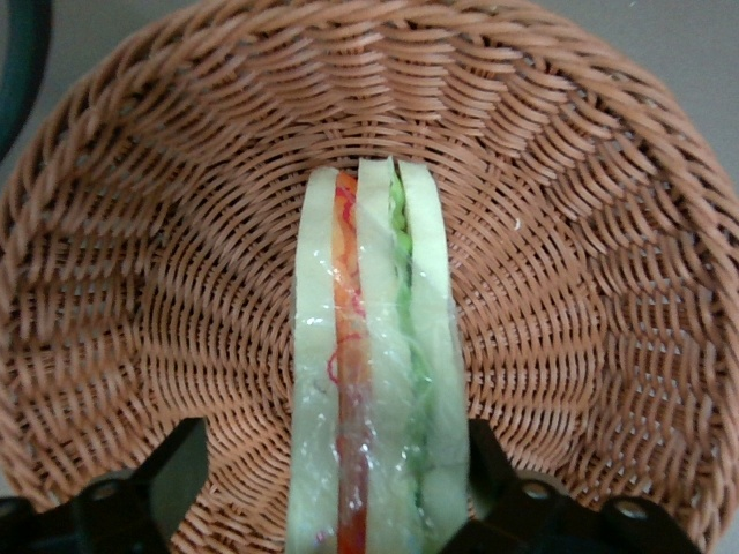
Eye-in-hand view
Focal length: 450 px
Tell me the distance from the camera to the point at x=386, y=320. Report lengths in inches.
approx. 5.5 inches
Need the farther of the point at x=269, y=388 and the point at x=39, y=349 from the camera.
the point at x=269, y=388
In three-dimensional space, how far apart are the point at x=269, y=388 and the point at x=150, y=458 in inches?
approx. 3.7 inches
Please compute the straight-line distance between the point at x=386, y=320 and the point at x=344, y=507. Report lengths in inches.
approx. 2.2 inches
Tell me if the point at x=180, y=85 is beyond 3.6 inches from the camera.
yes
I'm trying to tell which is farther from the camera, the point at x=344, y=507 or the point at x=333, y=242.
the point at x=333, y=242
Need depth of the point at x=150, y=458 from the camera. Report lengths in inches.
approx. 4.8 inches
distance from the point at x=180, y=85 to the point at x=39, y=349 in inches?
approx. 4.7 inches
